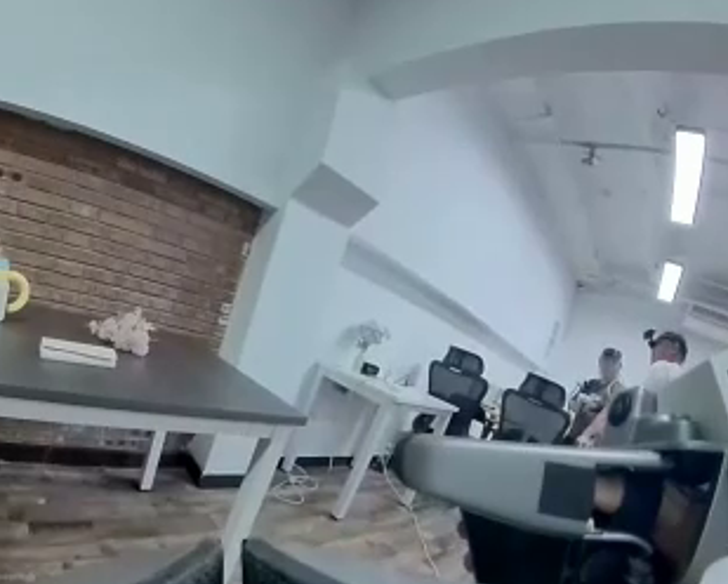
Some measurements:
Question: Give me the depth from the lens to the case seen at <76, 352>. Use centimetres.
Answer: 54.0 centimetres

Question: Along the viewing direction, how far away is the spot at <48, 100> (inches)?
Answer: 33.4 inches

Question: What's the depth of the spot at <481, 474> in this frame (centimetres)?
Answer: 12.0 centimetres

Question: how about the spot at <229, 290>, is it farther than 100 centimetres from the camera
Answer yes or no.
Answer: yes

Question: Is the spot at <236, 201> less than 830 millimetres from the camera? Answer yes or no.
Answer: no

